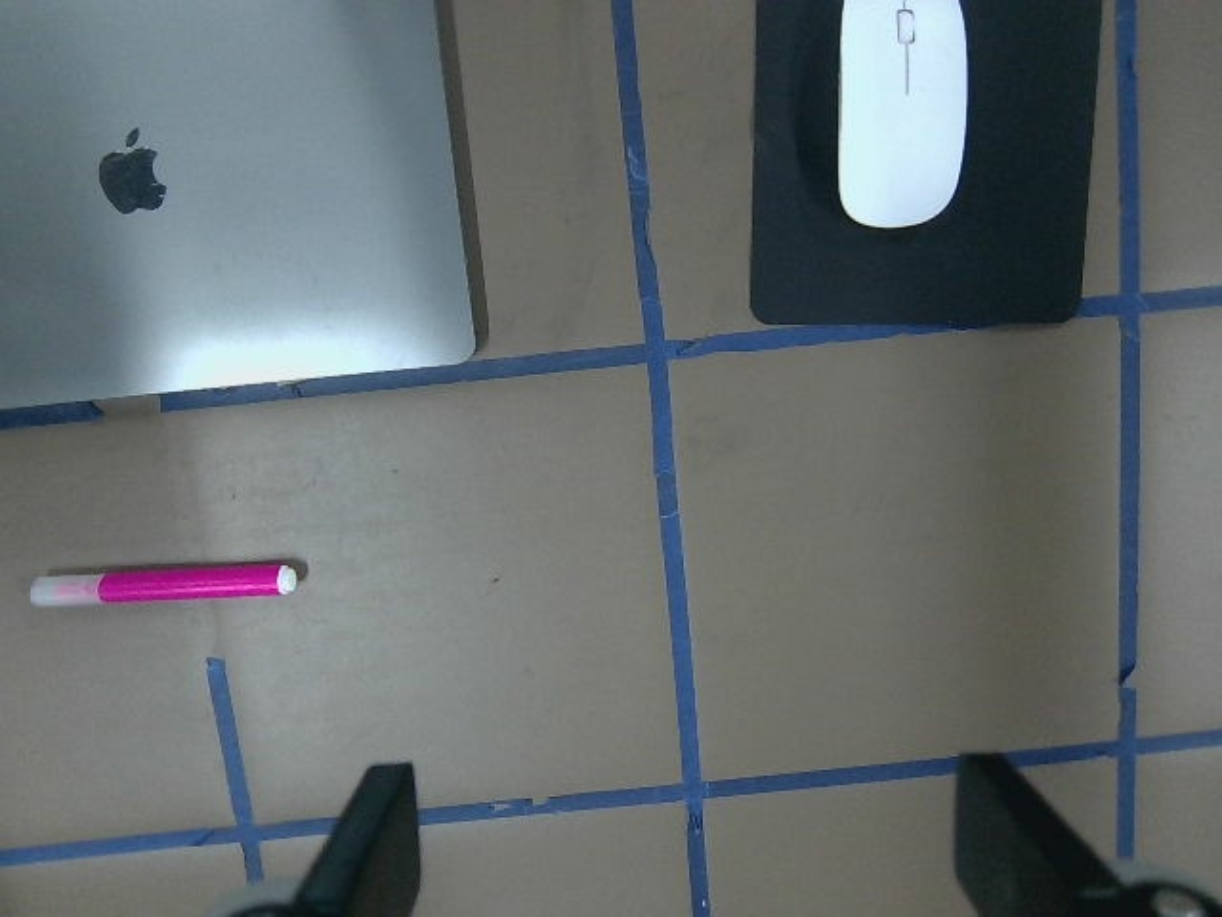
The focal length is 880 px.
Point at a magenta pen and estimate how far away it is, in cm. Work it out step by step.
Pixel: (239, 581)
Edges: (31, 591), (296, 578)
Size in the image = sqrt((296 - 31)**2 + (591 - 578)**2) = 265 px
Physical size ~ 13.6 cm
Depth = focal length * physical size / size in the image = 880 * 13.6 / 265 = 45.2 cm
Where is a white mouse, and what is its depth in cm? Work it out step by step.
Pixel: (902, 46)
Edges: (841, 114), (965, 114)
Size in the image = 965 - 841 = 124 px
Physical size ~ 5.8 cm
Depth = focal length * physical size / size in the image = 880 * 5.8 / 124 = 41.2 cm
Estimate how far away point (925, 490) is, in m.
0.457
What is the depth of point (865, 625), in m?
0.469
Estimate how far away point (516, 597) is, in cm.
46.3
